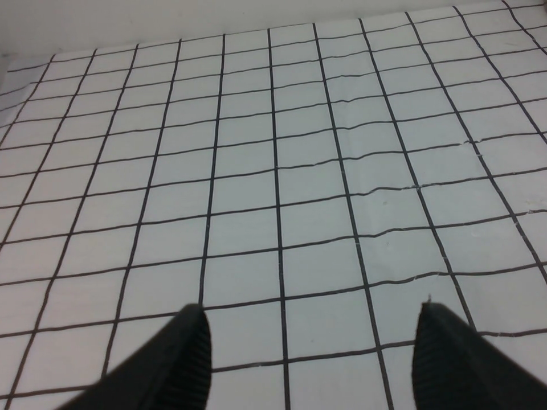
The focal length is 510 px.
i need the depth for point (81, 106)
482 mm
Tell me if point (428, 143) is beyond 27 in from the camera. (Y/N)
N
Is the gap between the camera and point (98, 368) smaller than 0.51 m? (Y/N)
Y
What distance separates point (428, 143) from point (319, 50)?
176 mm
